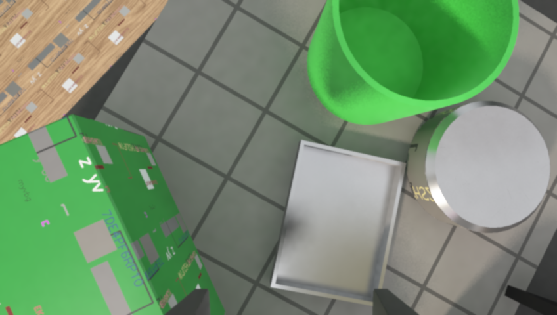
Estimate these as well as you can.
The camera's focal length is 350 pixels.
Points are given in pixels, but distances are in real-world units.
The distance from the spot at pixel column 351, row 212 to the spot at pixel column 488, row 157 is 94mm.
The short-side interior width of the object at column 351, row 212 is 69mm.
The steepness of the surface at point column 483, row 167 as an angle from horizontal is 0 degrees.
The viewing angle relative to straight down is 5 degrees.
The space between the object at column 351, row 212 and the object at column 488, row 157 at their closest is 4mm.
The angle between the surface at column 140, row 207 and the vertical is 0 degrees.
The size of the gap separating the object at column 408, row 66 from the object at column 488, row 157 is 14mm.
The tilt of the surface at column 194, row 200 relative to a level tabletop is 0 degrees.
